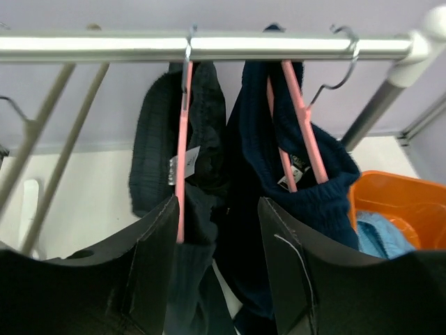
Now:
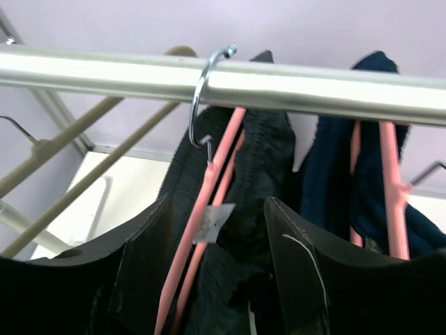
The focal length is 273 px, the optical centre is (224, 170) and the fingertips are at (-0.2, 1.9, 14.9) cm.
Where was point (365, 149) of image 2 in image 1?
[278, 92]
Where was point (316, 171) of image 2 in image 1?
[246, 118]
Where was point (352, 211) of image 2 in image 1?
[278, 137]
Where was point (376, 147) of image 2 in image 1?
[285, 88]
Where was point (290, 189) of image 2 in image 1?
[230, 137]
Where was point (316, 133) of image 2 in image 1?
[241, 89]
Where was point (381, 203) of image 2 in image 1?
[296, 125]
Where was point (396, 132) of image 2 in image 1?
[295, 75]
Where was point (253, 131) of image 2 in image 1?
[198, 92]
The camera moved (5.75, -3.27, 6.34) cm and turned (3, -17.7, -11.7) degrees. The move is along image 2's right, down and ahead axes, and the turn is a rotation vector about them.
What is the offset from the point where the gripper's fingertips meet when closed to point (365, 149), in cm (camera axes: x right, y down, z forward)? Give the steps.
Same point in image 1: (278, 92)
Lens distortion: small
Corrected for the turn = (278, 92) rotated by (-3, 17.7, 11.7) degrees = (388, 122)
Parallax in y = 122 - 149 = -27 px
Pixels from centre = 122 - 170 = -48 px
Depth = (focal length · move down - pixels from centre · move ahead) / parallax = (273 · (-3.27) - (-48) · 6.34) / (-27) = (-892.71 - (-304.32)) / (-27) = -588.39 / (-27) = 21.8 cm
Right of the camera ≈ 11.4 cm
Down from the camera ≈ -1.6 cm
From the fingertips = (right, down, depth) - fingertips = (11.4, -1.6, 21.8) - (-0.2, 1.9, 14.9) = (11.6, -3.5, 6.9) cm
Is that point where the fingertips would close? no
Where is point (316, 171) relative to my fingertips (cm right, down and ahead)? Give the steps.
Same point in image 1: (246, 118)
Lens distortion: small
Corrected for the turn = (246, 118) rotated by (-3, 17.7, 11.7) degrees = (345, 144)
Parallax in x = 345 - 316 = 29 px
Pixels from centre = 345 - 224 = 121 px
Depth = (focal length · move right - pixels from centre · move ahead) / parallax = (273 · 5.75 - 121 · 6.34) / 29 = (1569.75 - 767.14) / 29 = 802.61 / 29 = 27.7 cm
Right of the camera = (x - centre x) · depth / focal length = (316 - 224) · 27.7 / 273 = 9.3 cm
Down from the camera = (y - centre y) · depth / focal length = (171 - 170) · 27.7 / 273 = 0.1 cm
From the fingertips = (right, down, depth) - fingertips = (9.3, 0.1, 27.7) - (-0.2, 1.9, 14.9) = (9.5, -1.8, 12.8) cm
Is that point where the fingertips would close? no
